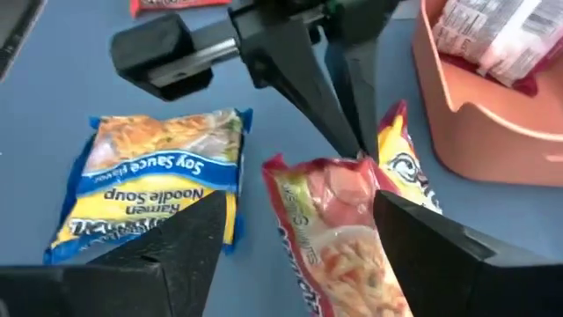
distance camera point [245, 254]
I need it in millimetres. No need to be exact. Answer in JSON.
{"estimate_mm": 200}
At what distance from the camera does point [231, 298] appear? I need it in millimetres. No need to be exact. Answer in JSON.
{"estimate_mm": 186}
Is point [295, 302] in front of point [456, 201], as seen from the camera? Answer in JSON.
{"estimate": true}
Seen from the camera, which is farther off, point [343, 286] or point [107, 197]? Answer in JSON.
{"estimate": "point [107, 197]"}
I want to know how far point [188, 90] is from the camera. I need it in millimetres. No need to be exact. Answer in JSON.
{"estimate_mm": 173}
